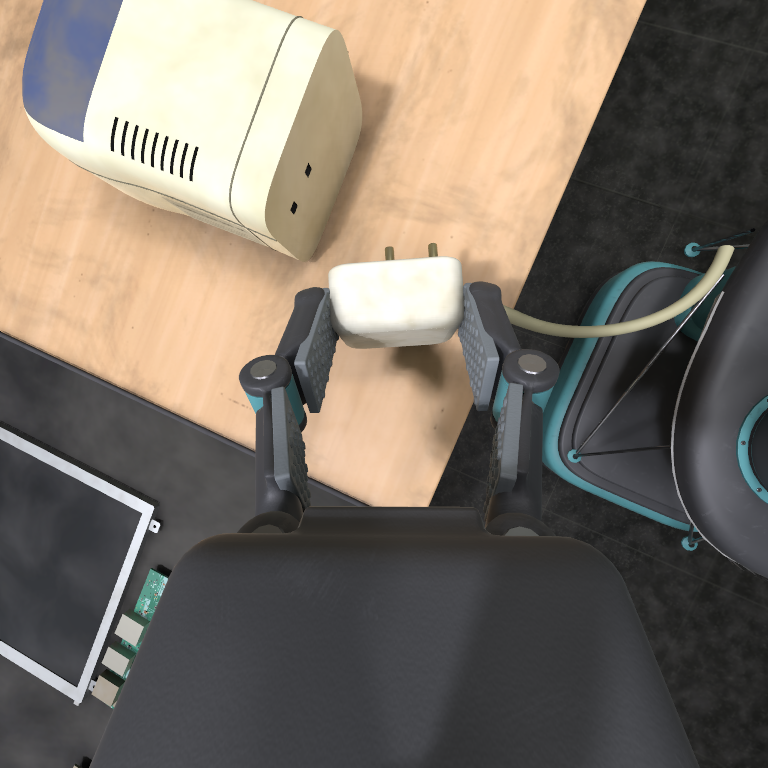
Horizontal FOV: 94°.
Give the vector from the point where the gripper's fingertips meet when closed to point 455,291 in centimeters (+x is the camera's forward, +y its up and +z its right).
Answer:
(-0.5, 1.4, 2.1)

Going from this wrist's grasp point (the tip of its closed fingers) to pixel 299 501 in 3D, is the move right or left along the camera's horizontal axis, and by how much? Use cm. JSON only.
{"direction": "left", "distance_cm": 2.6}

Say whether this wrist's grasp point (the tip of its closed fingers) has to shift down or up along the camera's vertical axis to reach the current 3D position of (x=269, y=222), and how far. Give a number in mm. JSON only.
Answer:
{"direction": "up", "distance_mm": 52}

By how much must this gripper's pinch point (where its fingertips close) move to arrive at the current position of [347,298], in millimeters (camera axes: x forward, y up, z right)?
(-4, 11, -18)

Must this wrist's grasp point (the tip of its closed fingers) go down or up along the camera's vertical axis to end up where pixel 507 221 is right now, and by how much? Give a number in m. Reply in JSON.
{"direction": "up", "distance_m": 0.070}

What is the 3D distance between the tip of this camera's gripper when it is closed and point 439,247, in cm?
9.3

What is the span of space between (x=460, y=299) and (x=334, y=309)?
47 mm

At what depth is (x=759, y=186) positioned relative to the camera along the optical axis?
834 millimetres

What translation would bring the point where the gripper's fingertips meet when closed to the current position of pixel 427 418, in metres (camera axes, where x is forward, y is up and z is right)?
(0.070, -0.040, 0.020)

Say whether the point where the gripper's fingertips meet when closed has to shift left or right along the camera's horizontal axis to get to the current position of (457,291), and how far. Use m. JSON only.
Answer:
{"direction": "right", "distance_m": 0.022}

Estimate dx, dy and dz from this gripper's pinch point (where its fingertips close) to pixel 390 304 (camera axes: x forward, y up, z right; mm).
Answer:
(-5, 9, -3)

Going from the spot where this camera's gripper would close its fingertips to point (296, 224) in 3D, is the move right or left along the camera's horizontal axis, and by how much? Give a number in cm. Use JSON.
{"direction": "left", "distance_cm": 5.0}

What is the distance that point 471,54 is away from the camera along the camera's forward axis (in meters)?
0.199

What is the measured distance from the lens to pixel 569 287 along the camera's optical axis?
35.28 inches

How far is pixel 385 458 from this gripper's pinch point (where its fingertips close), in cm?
9.8

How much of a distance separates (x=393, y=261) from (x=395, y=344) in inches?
1.60

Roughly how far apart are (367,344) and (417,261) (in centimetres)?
4.3

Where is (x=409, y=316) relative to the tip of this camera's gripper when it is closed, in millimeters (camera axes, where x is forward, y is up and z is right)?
(-5, 4, 4)

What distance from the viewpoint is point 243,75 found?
0.495ft

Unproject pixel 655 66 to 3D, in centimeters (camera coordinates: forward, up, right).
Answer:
(86.3, 77.3, 66.1)
